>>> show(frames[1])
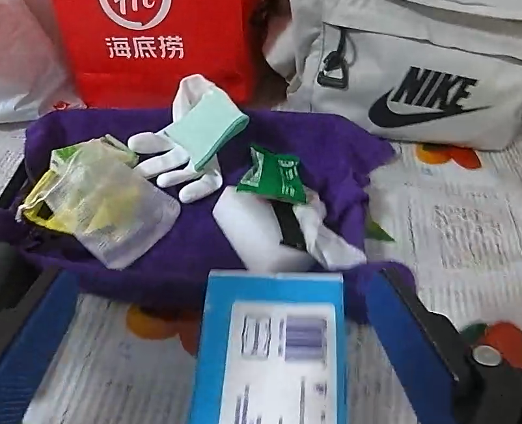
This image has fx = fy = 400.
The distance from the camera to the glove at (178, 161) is 39 cm.
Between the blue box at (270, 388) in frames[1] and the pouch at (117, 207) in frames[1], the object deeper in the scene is the pouch.
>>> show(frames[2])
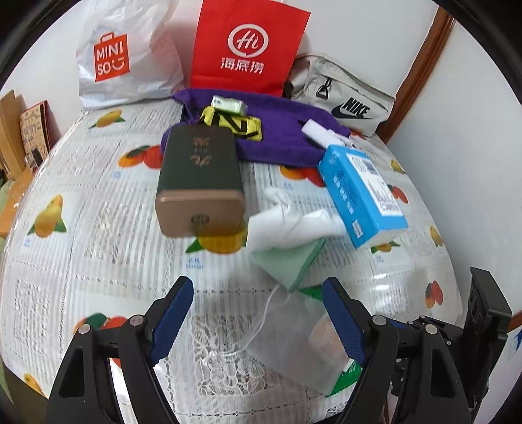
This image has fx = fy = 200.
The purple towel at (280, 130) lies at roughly 36 cm from the camera.
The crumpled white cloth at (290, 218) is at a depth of 19 cm.
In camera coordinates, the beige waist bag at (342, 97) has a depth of 41 cm.
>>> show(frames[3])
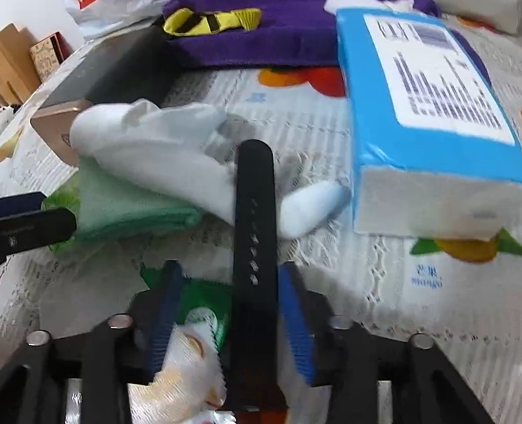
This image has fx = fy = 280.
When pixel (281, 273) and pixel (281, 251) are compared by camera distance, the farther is pixel (281, 251).
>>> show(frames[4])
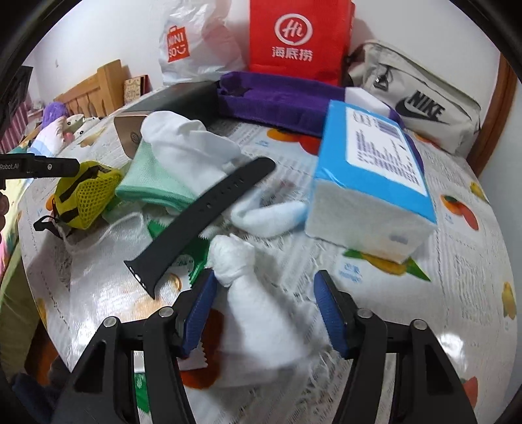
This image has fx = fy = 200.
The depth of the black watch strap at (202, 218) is 12 cm.
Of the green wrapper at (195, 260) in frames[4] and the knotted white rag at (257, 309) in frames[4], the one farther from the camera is the green wrapper.
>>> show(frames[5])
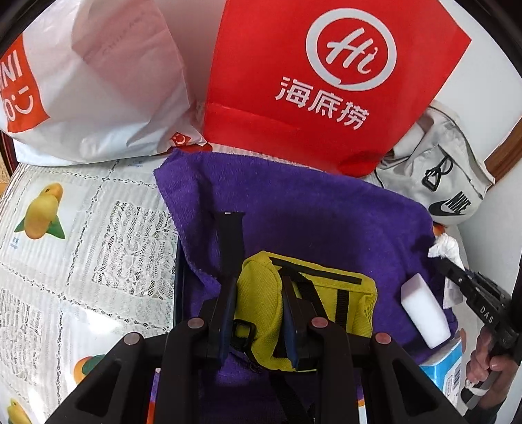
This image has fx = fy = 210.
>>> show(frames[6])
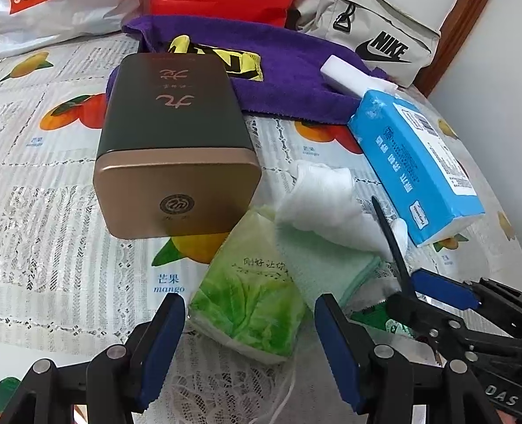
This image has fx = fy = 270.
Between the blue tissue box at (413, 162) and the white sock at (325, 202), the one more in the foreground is the white sock.
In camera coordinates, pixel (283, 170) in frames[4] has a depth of 19 cm.
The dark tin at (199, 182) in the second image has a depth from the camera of 16 cm.
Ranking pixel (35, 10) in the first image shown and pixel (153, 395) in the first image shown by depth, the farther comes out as pixel (35, 10) in the first image shown.
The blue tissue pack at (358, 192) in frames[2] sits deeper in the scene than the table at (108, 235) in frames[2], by 6 cm.
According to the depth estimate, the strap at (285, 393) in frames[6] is 12 cm from the camera.
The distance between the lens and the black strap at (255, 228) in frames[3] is 13 cm.
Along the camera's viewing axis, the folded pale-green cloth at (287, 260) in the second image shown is 19 cm out.
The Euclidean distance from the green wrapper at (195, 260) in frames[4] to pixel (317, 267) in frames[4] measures 8 cm.
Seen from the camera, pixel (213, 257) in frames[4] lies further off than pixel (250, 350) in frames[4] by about 2 cm.
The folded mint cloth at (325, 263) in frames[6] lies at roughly 14 cm from the camera.
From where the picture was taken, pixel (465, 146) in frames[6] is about 57 cm away.
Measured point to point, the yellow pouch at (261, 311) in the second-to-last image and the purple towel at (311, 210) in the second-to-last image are 14 cm apart.
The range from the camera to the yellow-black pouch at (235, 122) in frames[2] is 31 cm.
